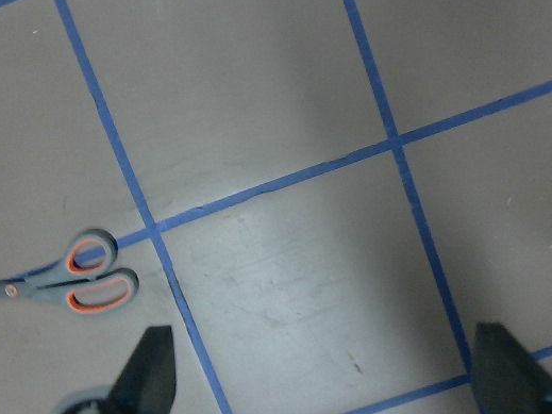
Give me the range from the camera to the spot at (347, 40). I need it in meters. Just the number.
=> 0.434
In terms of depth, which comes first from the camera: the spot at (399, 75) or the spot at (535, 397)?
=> spot at (535, 397)
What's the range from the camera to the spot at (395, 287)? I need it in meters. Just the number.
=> 0.461
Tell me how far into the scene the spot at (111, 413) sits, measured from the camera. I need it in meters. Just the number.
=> 0.095
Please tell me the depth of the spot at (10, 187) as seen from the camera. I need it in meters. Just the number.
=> 0.467
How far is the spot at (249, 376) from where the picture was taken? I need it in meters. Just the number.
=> 0.479
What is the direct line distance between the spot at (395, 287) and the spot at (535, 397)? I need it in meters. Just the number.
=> 0.368
